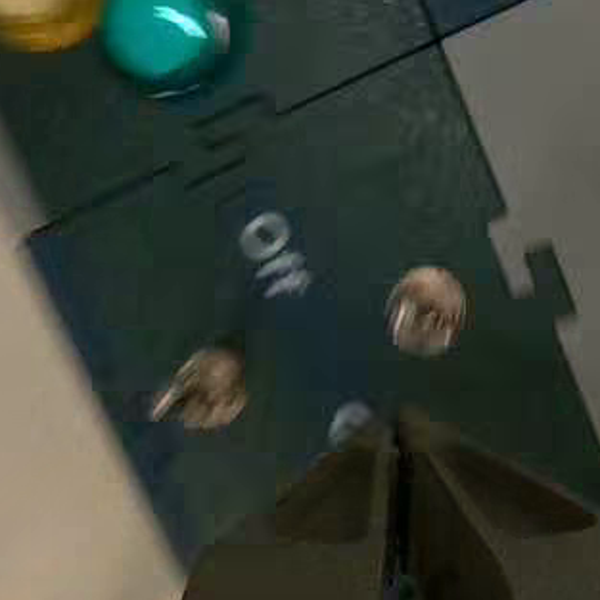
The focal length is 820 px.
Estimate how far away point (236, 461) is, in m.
0.19
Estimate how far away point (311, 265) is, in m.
0.18
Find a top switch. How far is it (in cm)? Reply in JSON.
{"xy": [424, 309], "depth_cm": 17.4}
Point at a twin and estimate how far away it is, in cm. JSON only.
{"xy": [200, 388], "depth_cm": 18.8}
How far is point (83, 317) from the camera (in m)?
0.19
